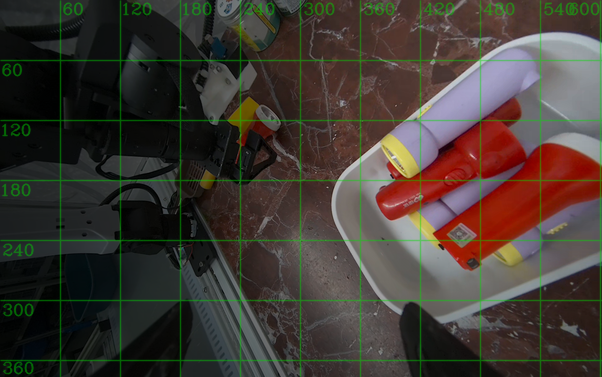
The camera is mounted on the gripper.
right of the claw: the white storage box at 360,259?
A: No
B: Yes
B
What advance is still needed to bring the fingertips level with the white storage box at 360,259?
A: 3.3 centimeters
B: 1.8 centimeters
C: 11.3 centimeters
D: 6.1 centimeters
C
